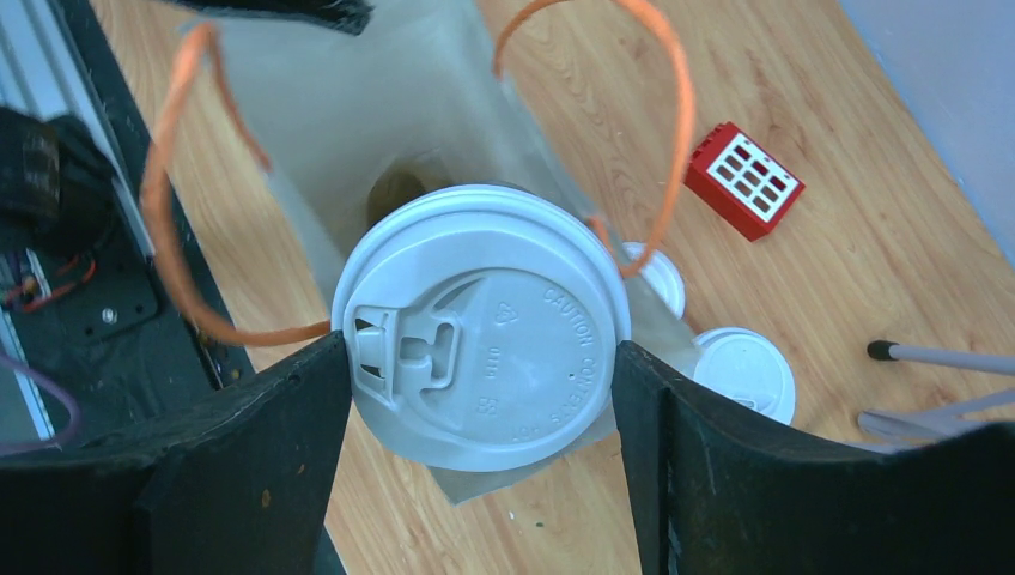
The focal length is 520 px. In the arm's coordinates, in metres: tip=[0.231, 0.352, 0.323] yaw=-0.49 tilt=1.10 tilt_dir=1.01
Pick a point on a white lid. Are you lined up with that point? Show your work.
White lid: at (480, 314)
Where the gripper would land if lowered vertically: (481, 346)
Error right in the image ≈ -0.002 m
Error up in the image ≈ 0.007 m
Image right, in the arm's axes = (cos(yaw), sin(yaw)) = (cos(-0.49), sin(-0.49)) = (0.882, -0.471)
Image up, in the arm's axes = (-sin(yaw), cos(yaw)) = (0.471, 0.882)
Move = error right × image right + error up × image up = -0.002 × (0.882, -0.471) + 0.007 × (0.471, 0.882) = (0.002, 0.007) m
Goal = tip + move = (0.231, 0.352) + (0.002, 0.007) = (0.233, 0.359) m
Distance to move = √(0.002² + 0.007²) = 0.007 m
Lined up (within 0.02 m)? 0.007 < 0.02, so yes
